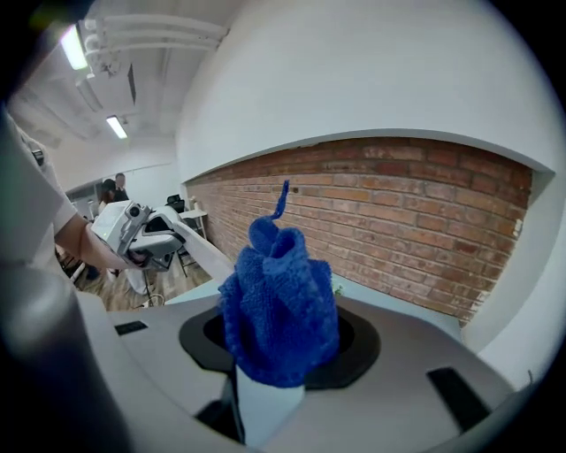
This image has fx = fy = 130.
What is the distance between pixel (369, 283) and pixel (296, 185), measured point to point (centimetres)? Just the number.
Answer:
63.9
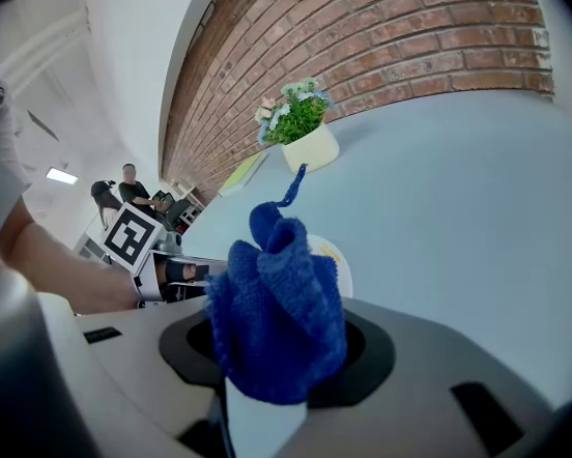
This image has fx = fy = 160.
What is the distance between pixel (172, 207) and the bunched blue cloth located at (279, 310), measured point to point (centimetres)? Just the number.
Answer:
261.6
